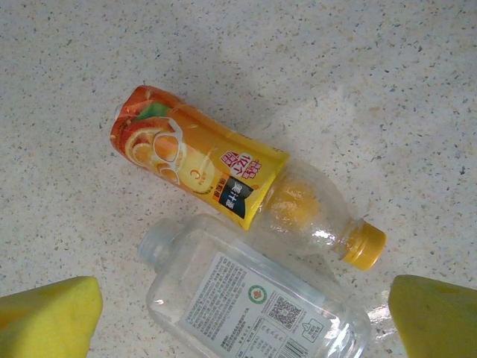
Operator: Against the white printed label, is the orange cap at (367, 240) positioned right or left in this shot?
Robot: right
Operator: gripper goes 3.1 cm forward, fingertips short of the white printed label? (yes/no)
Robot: yes
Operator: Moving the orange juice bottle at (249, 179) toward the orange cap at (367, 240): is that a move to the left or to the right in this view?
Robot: right
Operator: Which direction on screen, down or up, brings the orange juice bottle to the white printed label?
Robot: down
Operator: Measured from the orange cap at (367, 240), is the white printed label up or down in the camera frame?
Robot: down
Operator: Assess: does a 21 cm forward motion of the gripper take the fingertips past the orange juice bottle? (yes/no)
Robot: yes
